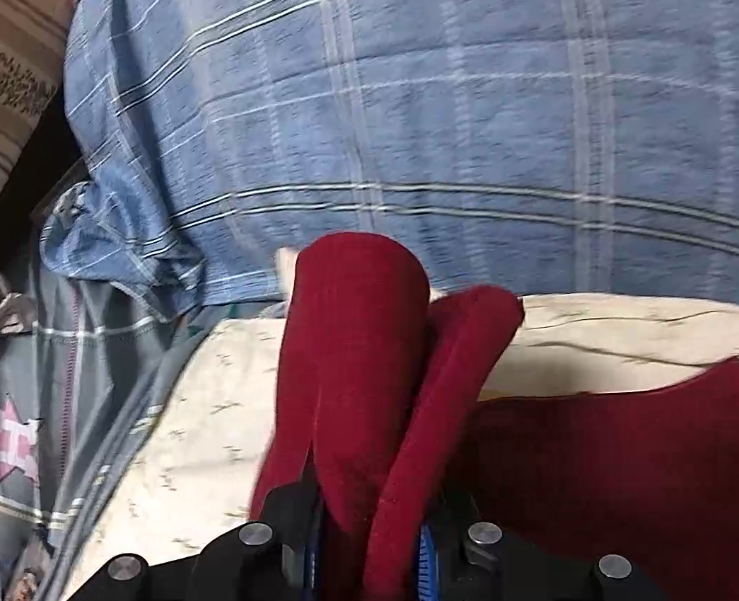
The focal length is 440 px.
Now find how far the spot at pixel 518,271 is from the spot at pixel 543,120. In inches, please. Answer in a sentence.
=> The distance of the spot at pixel 543,120 from the spot at pixel 518,271 is about 4.0 in.
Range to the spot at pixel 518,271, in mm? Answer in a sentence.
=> The spot at pixel 518,271 is at a depth of 280 mm.
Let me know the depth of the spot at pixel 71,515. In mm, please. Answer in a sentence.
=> The z-distance from the camera to the spot at pixel 71,515 is 314 mm.
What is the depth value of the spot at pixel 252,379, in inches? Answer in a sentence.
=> In this image, the depth of the spot at pixel 252,379 is roughly 13.3 in.
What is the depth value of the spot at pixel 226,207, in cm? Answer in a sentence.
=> From where the picture was taken, the spot at pixel 226,207 is about 39.3 cm away.
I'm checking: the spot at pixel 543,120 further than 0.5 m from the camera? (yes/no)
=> no
